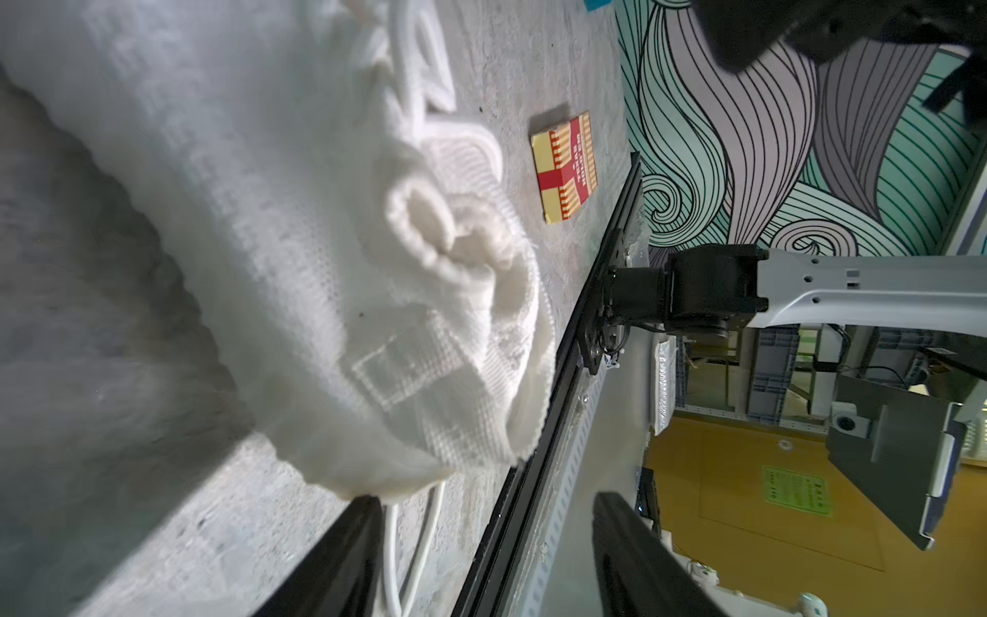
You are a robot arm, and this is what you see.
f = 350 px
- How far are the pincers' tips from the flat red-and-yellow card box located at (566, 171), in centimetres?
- 25.2cm
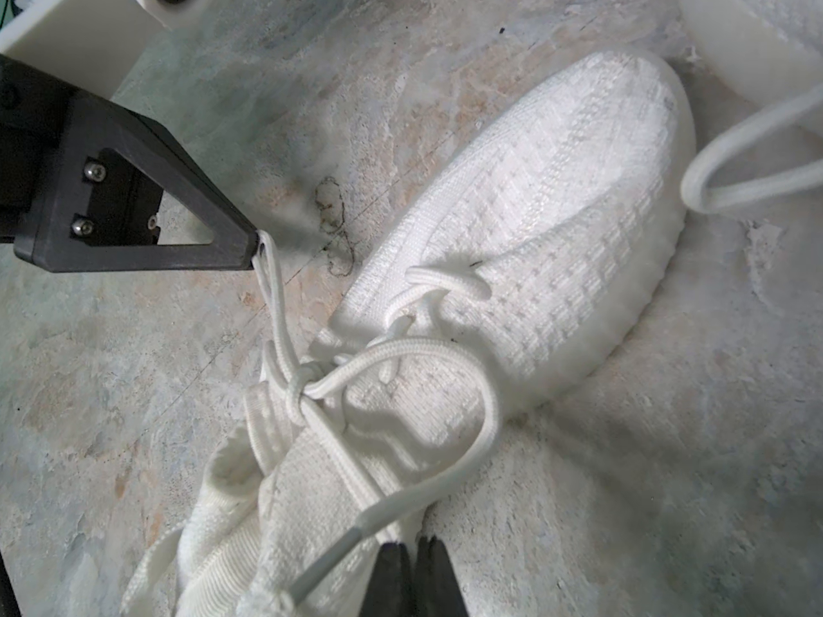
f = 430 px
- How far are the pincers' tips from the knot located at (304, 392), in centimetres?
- 5.5cm
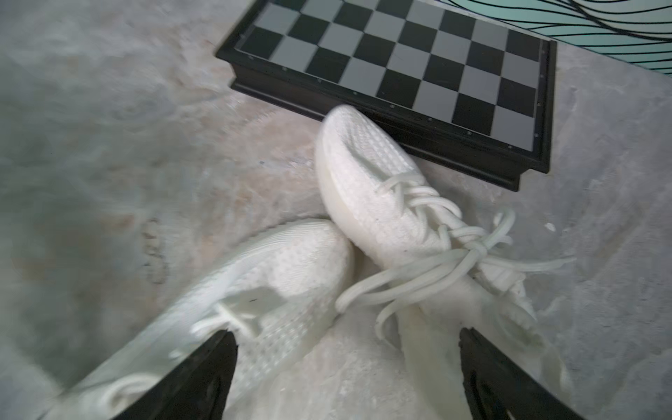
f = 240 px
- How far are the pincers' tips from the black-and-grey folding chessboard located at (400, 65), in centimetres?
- 23.5cm
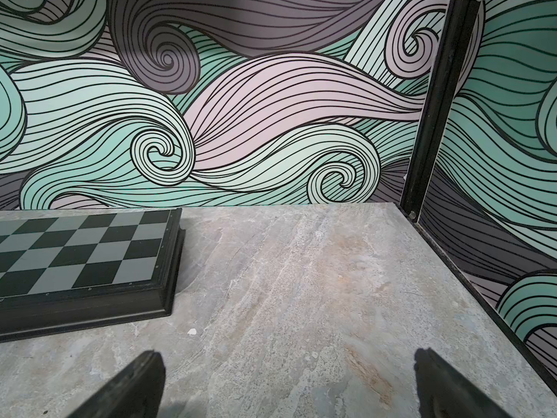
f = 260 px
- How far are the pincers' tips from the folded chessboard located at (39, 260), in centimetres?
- 32.8cm
